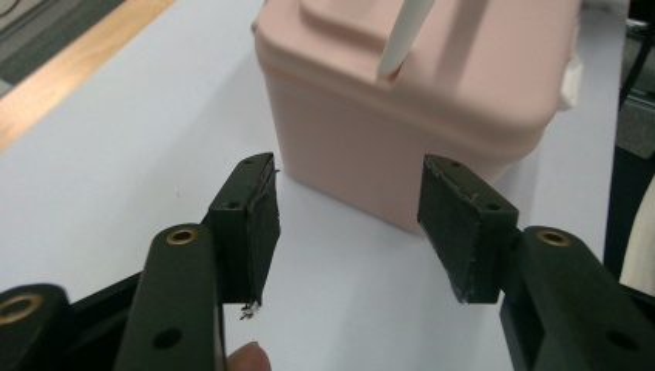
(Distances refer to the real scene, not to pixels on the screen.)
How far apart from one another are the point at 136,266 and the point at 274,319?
0.376 ft

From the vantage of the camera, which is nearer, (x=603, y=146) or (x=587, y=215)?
(x=587, y=215)

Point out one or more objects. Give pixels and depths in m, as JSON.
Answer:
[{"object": "pink box", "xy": [417, 108], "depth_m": 0.155}]

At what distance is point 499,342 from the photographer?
0.783 feet

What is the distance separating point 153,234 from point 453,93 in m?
0.244

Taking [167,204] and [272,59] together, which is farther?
[167,204]

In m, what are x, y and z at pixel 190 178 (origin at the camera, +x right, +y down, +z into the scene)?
(-0.120, -0.006, 0.294)

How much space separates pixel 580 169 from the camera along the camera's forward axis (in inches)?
12.19

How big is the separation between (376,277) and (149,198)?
0.656 feet

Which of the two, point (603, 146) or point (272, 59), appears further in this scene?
point (603, 146)

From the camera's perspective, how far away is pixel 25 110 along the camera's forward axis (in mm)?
347

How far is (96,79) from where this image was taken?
13.59 inches

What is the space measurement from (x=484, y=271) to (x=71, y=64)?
473mm

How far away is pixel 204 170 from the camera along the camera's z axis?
11.70 inches

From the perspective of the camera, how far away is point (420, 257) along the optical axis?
266 mm

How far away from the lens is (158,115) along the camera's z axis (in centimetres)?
32.5

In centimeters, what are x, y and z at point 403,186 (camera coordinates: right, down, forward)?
(5.0, 0.0, 21.8)

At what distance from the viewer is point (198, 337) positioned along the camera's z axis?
5.0 centimetres
